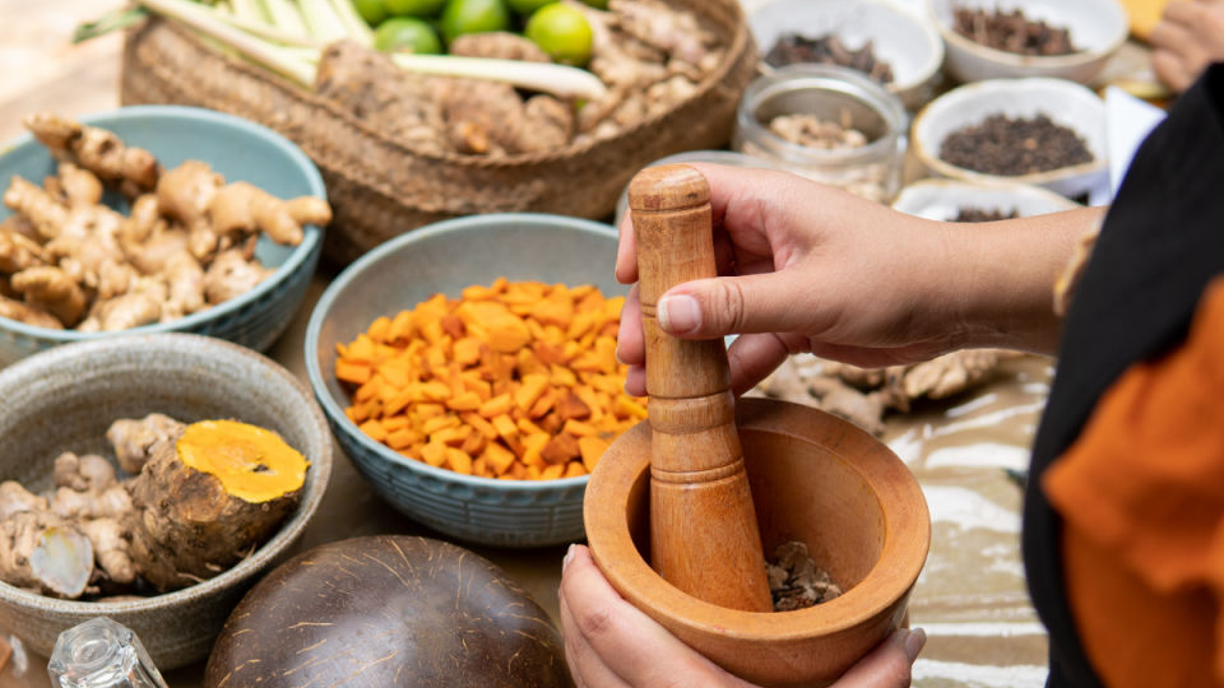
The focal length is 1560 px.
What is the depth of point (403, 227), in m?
0.823
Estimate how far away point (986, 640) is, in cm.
68.5
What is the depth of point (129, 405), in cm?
71.7
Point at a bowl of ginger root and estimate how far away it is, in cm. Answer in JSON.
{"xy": [124, 487], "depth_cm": 68.4}
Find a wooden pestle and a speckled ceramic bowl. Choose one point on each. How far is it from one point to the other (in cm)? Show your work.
Wooden pestle: at (694, 410), depth ≈ 53.8 cm
Speckled ceramic bowl: at (82, 424), depth ≈ 71.6 cm
Difference in the image plane ≈ 26.4 cm
Depth difference = 71.6 - 53.8 = 17.8 cm
Total distance = √(difference in the image plane² + depth difference²) = √(26.4² + 17.8²) = 31.8 cm
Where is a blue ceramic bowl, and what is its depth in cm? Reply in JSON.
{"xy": [171, 149], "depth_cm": 87.3}
